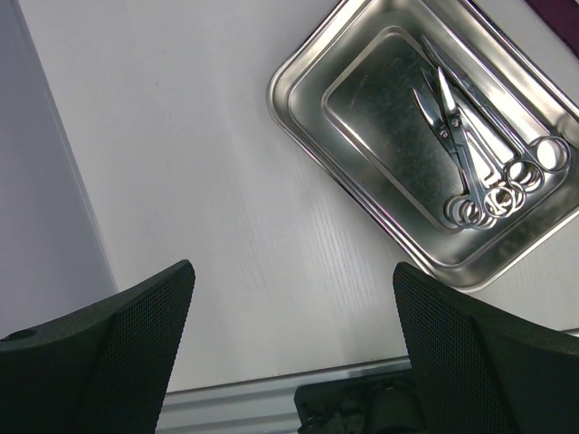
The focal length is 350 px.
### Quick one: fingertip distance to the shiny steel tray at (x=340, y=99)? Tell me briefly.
About 210 millimeters straight-line.

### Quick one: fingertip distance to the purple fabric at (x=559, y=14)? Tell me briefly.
About 297 millimeters straight-line.

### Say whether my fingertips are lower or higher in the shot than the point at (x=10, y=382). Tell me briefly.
In the shot, the fingertips appear higher than the point at (x=10, y=382).

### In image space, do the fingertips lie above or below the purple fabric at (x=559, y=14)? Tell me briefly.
In the picture, the fingertips are below the purple fabric at (x=559, y=14).

